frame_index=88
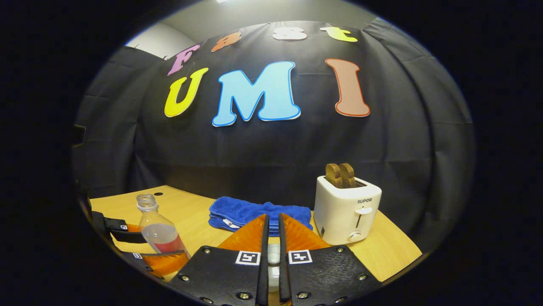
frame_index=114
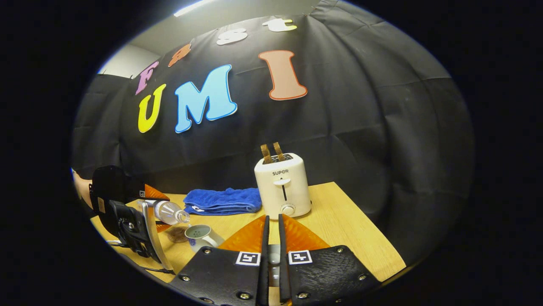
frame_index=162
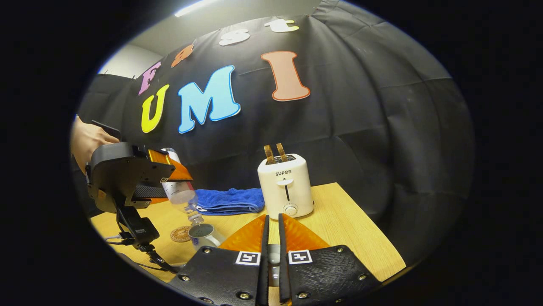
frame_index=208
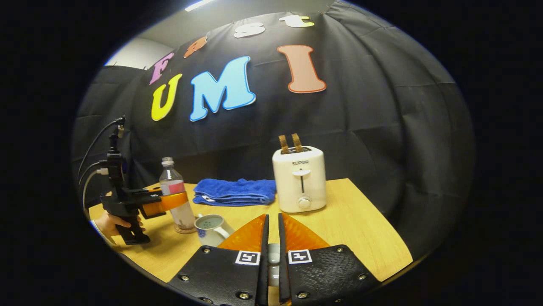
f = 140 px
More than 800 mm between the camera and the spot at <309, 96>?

Nope.

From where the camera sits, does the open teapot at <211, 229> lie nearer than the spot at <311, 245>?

Nope.

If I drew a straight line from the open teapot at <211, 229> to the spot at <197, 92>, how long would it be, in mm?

684 mm.

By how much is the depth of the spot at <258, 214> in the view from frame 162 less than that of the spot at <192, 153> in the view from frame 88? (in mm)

167 mm.

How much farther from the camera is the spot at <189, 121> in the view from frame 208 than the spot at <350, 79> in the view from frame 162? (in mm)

146 mm.

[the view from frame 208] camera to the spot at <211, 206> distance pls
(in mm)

387 mm.

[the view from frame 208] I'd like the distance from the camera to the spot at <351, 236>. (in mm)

171 mm.

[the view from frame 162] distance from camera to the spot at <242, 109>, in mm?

508 mm.

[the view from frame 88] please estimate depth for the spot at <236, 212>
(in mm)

399 mm.

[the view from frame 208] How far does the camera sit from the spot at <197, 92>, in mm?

535 mm.

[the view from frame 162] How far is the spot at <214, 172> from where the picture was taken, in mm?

566 mm.

